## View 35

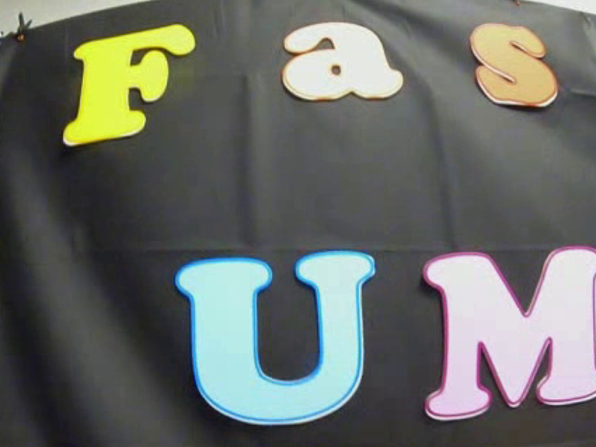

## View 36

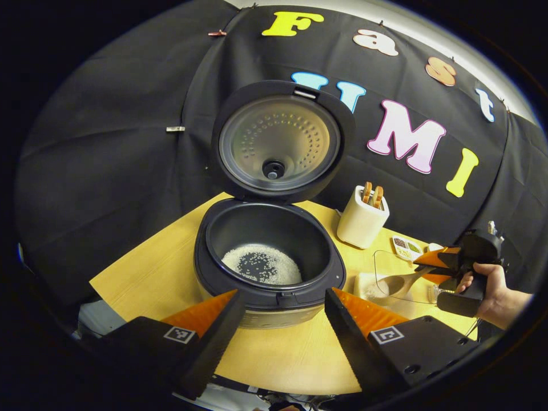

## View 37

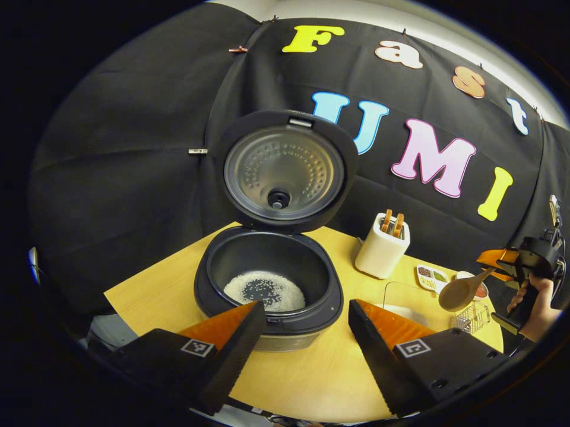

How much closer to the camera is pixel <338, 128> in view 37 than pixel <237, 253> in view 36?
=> 11.9 cm
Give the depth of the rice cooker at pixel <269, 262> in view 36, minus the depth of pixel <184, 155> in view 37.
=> -42.7 cm
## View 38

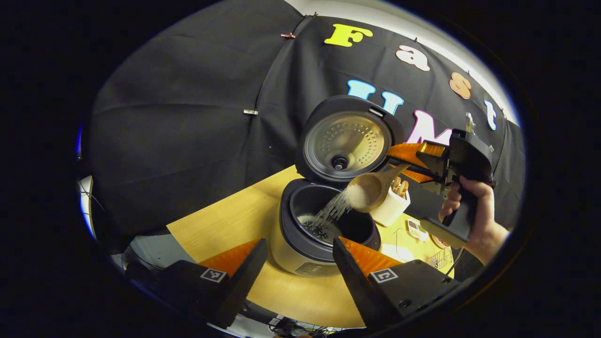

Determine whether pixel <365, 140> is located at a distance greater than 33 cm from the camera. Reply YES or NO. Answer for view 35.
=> YES
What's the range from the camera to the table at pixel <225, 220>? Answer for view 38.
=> roughly 35.3 cm
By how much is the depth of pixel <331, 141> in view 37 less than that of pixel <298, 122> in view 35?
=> 55.9 cm
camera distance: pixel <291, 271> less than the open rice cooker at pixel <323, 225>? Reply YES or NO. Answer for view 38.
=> YES
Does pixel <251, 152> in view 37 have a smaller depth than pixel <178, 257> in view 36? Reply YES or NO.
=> YES
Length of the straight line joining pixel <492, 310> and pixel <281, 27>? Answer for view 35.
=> roughly 74.5 cm
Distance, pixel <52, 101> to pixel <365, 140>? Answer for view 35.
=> roughly 69.4 cm
